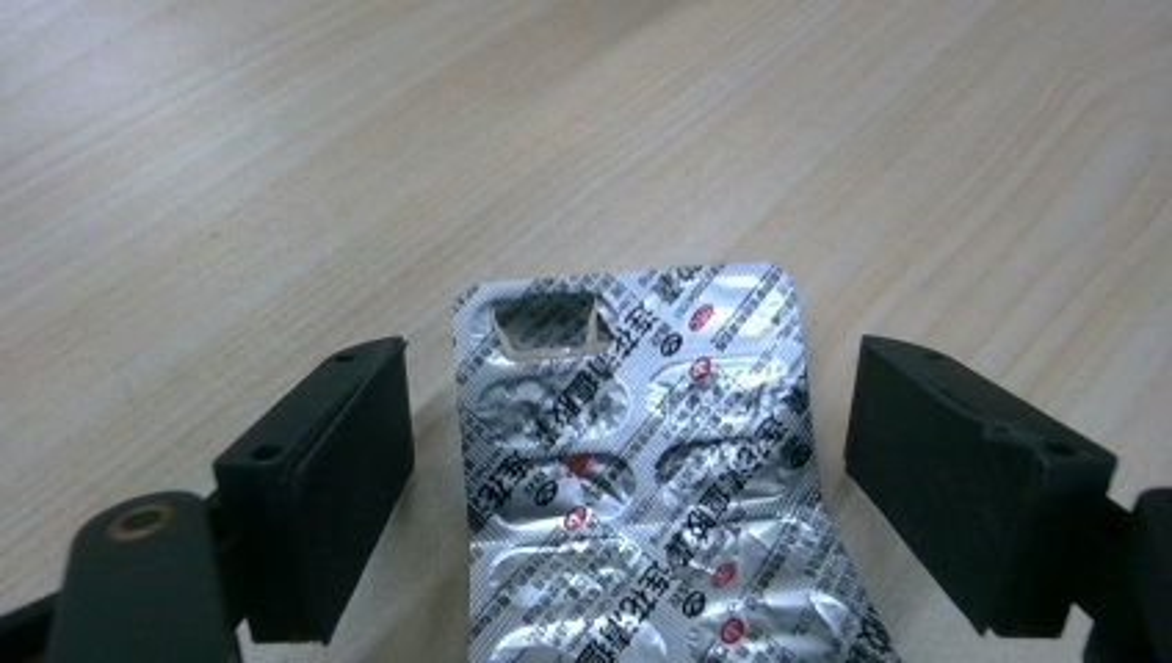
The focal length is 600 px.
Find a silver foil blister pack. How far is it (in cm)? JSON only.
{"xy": [642, 471], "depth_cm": 9.4}
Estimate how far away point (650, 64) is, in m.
0.149
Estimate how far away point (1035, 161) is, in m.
0.140
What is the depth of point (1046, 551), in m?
0.063
